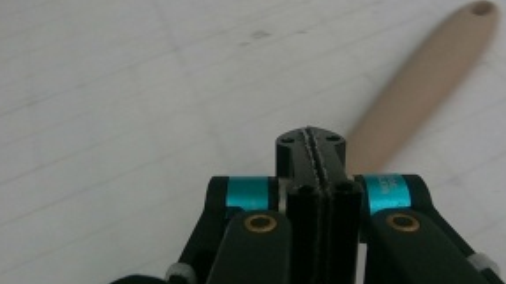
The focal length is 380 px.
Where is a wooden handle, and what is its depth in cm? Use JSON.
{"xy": [431, 74], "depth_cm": 15.4}
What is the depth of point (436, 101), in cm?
15.2
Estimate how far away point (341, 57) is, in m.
0.17
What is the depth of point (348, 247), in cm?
7.5
